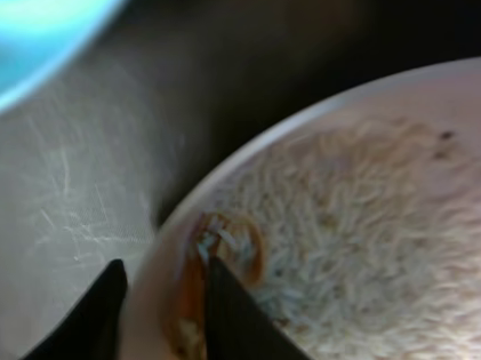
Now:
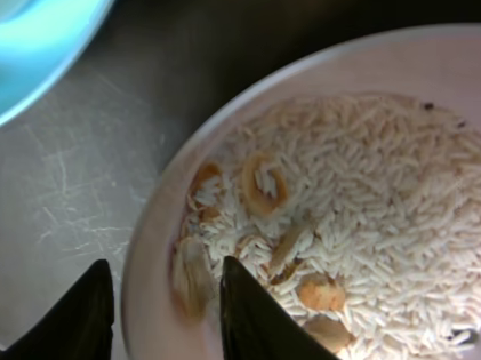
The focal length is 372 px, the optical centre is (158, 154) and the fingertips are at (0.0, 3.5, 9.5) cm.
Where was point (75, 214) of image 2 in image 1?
[76, 220]
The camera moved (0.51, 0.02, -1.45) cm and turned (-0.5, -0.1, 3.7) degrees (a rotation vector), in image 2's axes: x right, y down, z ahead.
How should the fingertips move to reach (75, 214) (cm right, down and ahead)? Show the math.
Same point in image 1: (76, 220)
Lens distortion: small
Corrected for the turn = (76, 220) rotated by (0.5, 0.1, -3.7) degrees = (81, 222)
Disparity in y = 222 - 214 = 8 px, too small to triangulate
Depth by eye ≈ 13.4 cm
Right of the camera = (x - centre x) · depth / focal length = (75 - 158) · 13.4 / 372 = -3.0 cm
Down from the camera = (y - centre y) · depth / focal length = (214 - 154) · 13.4 / 372 = 2.2 cm
Offset = (right, down, depth) - fingertips = (-3.0, 2.2, 13.4) - (0.0, 3.5, 9.5) = (-3.0, -1.3, 3.9) cm
Between the fingers? no
